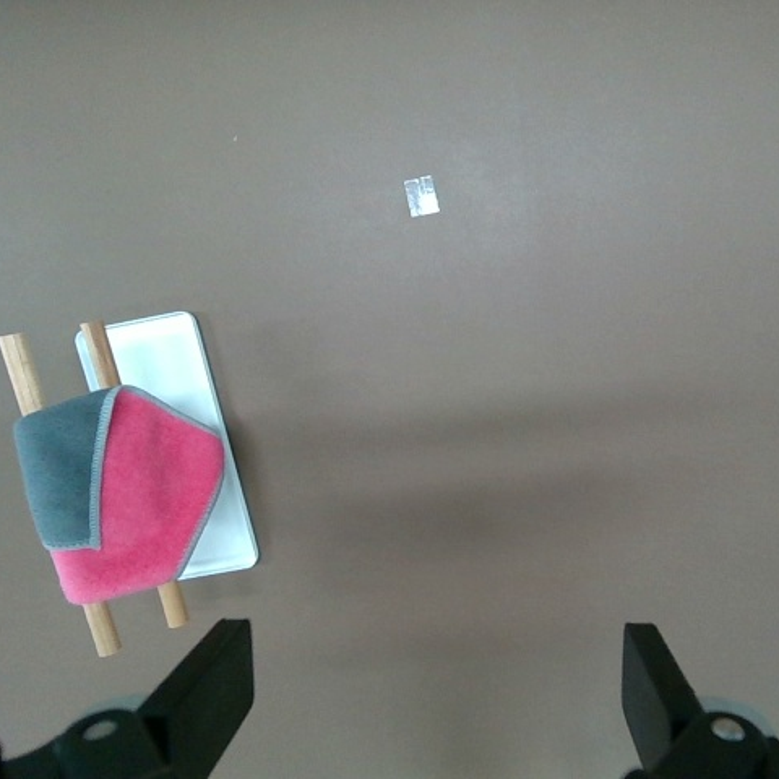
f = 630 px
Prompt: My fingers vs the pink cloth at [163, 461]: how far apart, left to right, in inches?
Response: left by 9.2 in

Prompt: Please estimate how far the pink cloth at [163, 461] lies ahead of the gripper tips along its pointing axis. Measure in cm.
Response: 31.6 cm

